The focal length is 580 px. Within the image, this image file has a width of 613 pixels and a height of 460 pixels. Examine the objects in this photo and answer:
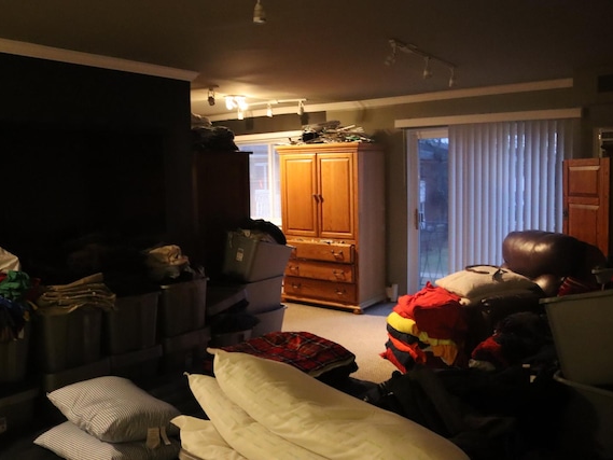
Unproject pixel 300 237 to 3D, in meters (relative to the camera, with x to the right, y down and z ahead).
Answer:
(-0.07, 0.09, 6.52)

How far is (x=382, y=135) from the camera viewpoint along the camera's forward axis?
21.5 feet

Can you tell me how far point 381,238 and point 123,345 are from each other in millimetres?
3853

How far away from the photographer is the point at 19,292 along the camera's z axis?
2756 millimetres

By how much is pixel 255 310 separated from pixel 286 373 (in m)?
2.75

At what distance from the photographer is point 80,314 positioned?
9.88 ft

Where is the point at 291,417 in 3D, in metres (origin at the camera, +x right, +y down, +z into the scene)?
(-0.04, 0.49, 1.52)

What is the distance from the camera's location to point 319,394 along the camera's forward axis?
166cm

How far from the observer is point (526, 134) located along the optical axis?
5554 mm

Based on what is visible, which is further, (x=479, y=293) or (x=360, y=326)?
(x=360, y=326)

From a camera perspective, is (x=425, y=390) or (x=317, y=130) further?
(x=317, y=130)

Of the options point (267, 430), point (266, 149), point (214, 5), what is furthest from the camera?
point (266, 149)

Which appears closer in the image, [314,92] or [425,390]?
[425,390]

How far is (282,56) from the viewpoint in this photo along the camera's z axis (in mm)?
3908

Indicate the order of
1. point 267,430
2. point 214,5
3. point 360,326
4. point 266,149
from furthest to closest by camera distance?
point 266,149 → point 360,326 → point 214,5 → point 267,430

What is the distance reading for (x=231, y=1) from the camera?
2661 mm

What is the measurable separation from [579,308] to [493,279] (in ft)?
8.68

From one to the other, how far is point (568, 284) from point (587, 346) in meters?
1.72

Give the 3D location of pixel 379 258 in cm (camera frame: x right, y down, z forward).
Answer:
(83, 32, 654)

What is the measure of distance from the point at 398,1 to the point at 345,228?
359cm

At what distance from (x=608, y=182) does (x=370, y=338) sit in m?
2.44

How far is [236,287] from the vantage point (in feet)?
14.3

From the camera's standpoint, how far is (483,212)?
587cm
